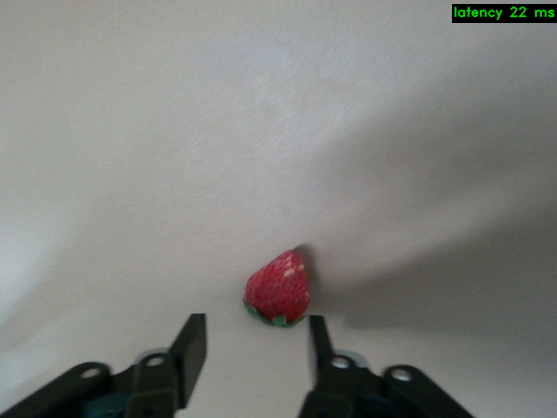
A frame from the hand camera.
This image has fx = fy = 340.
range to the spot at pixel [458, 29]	13.2 cm.
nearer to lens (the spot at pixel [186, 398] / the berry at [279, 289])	The spot at pixel [186, 398].
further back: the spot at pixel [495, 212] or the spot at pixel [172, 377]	The spot at pixel [495, 212].
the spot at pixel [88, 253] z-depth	22.1 cm.
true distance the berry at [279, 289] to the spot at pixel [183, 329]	4.9 cm.
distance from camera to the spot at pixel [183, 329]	13.9 cm.
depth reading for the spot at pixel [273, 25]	15.2 cm.
